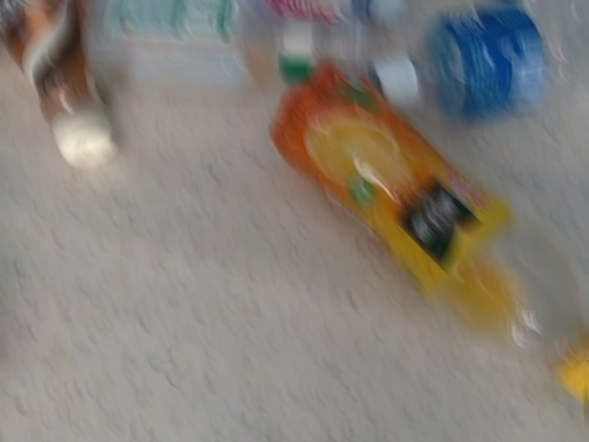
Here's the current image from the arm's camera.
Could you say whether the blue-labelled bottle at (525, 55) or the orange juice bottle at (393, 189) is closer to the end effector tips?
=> the orange juice bottle
